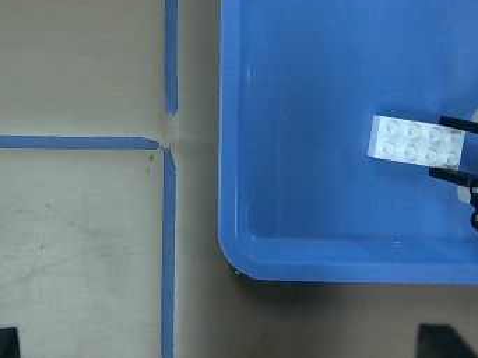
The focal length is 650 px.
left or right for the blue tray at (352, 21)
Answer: right
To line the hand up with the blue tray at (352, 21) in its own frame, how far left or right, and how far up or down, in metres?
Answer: 0.127 metres to the right, 0.079 metres up
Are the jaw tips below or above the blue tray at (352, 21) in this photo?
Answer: below
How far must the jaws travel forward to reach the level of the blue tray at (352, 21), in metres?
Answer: 0.359 metres
